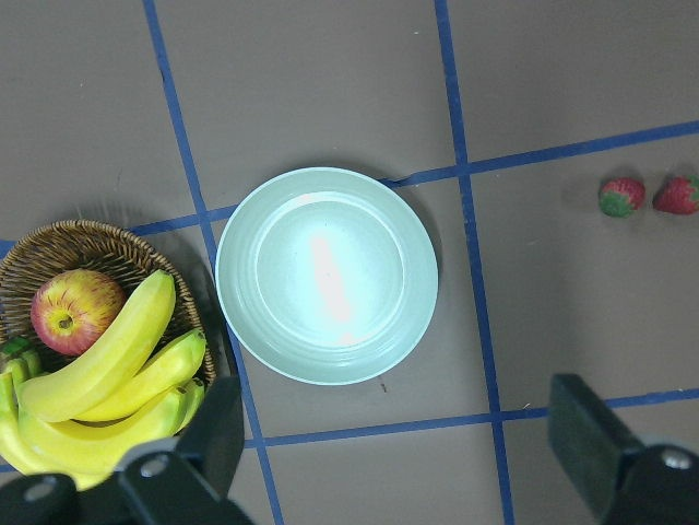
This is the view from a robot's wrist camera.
Between the pale mint plate near <326, 265> and the strawberry near <623, 196>, the tinier object in reality is the strawberry.
Since the strawberry near <623, 196> won't move, the pale mint plate near <326, 265> must go to the right in the image to meet it.
